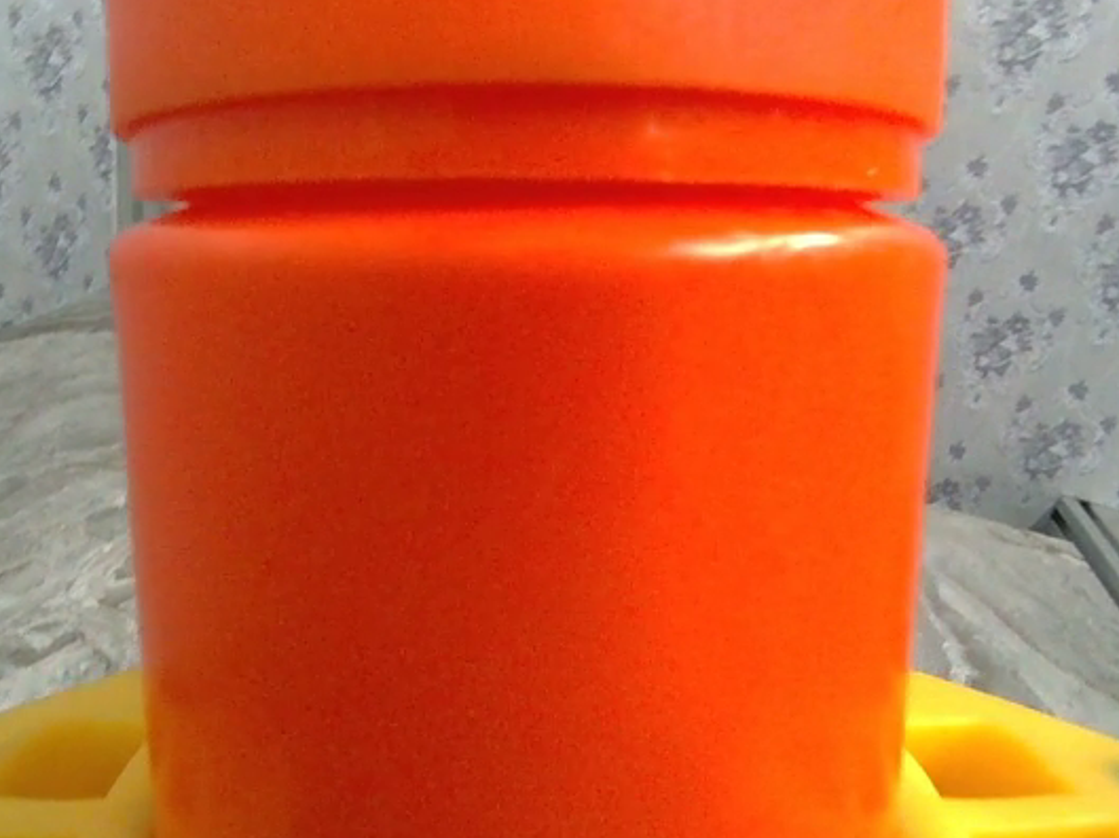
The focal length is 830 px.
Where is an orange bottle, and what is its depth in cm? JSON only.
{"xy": [529, 329], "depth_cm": 4.3}
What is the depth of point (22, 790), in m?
0.064
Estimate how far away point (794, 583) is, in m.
0.049
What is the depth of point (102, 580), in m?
0.349
